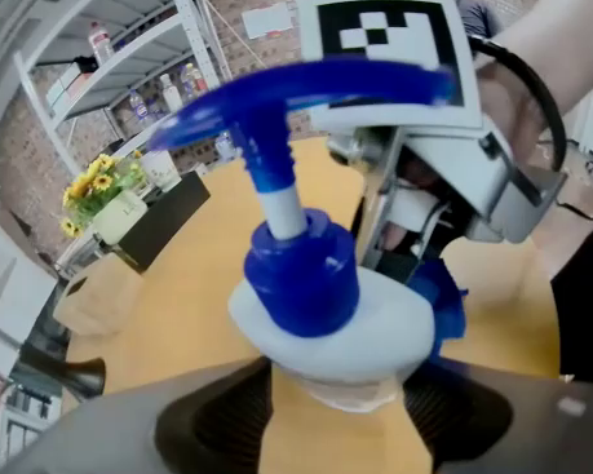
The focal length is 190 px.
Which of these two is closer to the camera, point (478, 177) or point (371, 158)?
point (478, 177)

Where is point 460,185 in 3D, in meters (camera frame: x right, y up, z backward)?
(0.073, 0.026, -0.069)

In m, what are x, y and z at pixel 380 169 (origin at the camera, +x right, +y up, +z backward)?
(0.040, 0.034, -0.089)

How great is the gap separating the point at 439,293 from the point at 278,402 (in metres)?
0.154

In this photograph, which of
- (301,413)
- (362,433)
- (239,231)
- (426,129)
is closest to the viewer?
(426,129)

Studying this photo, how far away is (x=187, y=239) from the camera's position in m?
0.377

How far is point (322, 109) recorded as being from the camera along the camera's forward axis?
75 millimetres

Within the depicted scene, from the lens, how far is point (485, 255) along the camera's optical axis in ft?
0.492

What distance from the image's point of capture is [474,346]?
99 millimetres

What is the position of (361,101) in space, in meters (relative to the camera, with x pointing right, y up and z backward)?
(0.024, 0.056, -0.069)

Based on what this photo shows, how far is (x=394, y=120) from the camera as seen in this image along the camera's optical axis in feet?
0.222

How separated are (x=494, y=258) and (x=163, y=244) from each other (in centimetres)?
55.8

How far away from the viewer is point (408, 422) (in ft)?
0.273

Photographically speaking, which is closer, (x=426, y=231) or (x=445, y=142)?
(x=445, y=142)

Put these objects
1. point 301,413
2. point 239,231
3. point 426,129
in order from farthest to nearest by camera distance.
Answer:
point 239,231 → point 301,413 → point 426,129

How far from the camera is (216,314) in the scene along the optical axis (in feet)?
0.705

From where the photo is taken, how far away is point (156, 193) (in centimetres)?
45.3

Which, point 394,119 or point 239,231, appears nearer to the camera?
point 394,119

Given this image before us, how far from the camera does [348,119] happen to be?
73mm

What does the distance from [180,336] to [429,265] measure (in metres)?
0.279

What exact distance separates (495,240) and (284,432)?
8.27 inches

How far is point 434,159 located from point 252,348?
0.202 meters

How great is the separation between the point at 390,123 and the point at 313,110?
0.106ft
